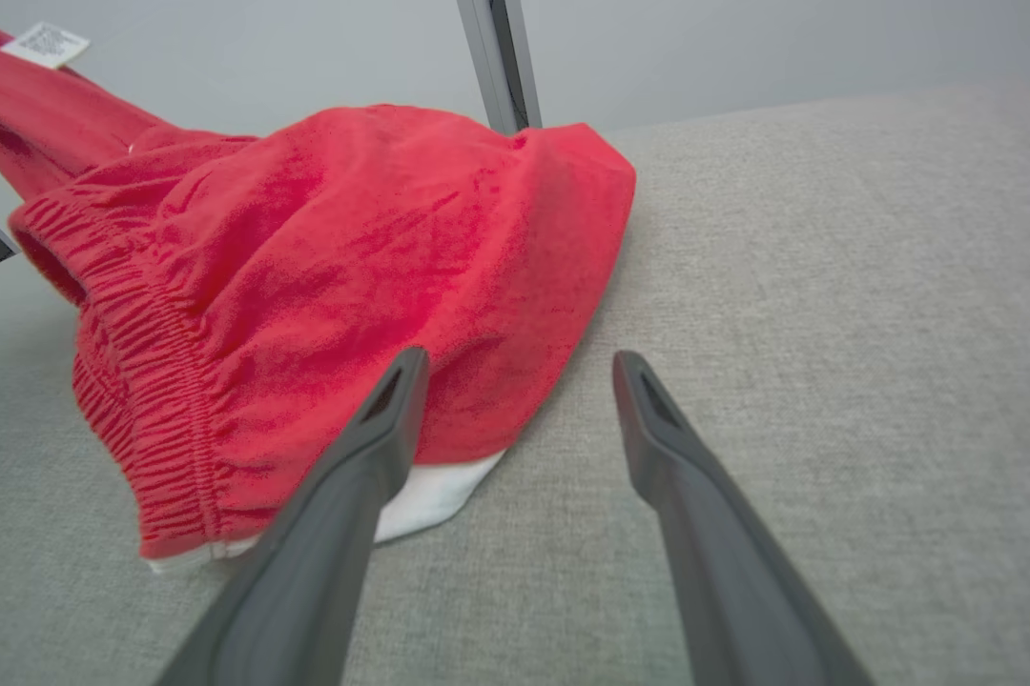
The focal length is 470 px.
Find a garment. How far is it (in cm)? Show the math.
Pixel: (328, 266)
Endpoints: (201, 561), (276, 132)
Apparent size = √((276 - 201)² + (561 - 132)²) = 436 px
Physical size ≈ 14.1 cm
Depth = focal length × physical size / apparent size = 470 × 14.1 / 436 = 15.2 cm
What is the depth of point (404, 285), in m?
0.149
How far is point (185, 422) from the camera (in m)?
0.128
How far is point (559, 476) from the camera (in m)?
0.136
